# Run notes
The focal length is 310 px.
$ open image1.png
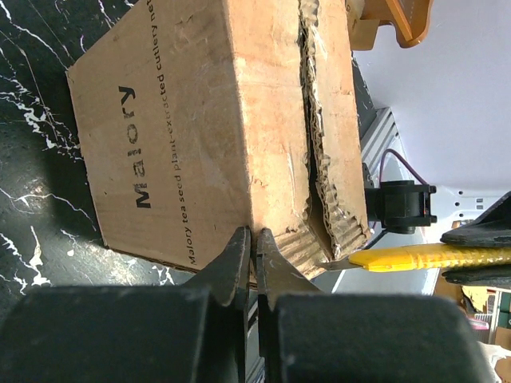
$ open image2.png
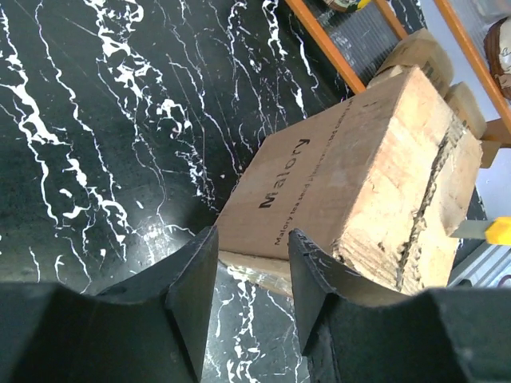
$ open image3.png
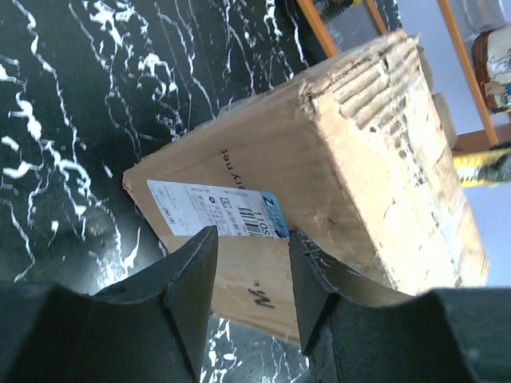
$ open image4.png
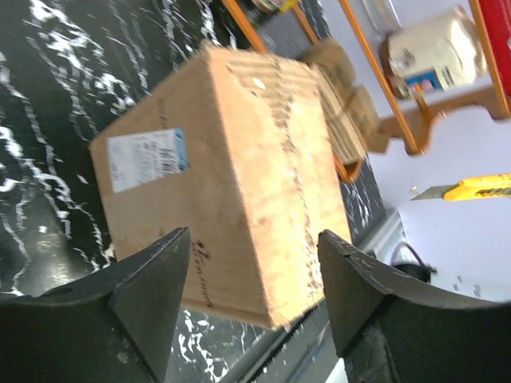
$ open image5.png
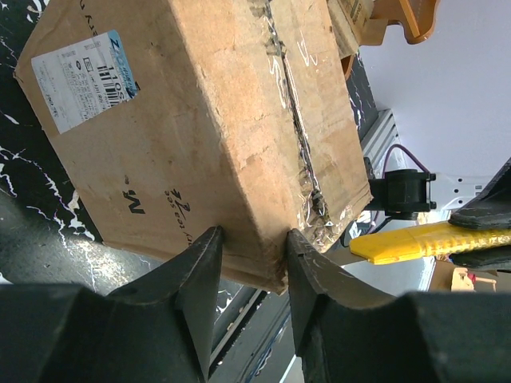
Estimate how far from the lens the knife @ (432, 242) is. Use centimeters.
13.9 centimeters
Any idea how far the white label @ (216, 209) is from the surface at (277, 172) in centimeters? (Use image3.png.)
6.2 centimeters
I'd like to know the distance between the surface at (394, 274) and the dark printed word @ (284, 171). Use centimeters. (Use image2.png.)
13.8 centimeters
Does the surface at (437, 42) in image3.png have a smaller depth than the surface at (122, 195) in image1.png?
No
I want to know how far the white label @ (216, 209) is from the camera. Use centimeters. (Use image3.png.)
18.3 centimeters
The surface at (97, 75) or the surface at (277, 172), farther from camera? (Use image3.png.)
The surface at (97, 75)
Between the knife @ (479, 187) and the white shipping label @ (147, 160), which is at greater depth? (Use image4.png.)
The white shipping label
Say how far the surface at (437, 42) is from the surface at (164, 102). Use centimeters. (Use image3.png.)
56.1 centimeters
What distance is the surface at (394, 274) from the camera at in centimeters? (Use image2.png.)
19.4 centimeters
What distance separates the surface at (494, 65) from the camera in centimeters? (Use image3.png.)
40.1 centimeters
